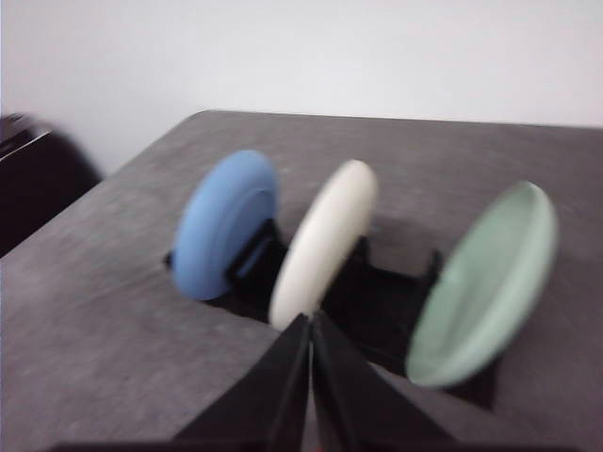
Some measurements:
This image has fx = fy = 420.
Q1. The pale green plate seen at (484, 294) never gets reached by a sideways scan starting at the image centre if the scan goes which way, right or left?
A1. left

Q2. I want a half-size crop that includes the pale green plate seen at (484, 294). Which half do I discard, right or left?
A2. left

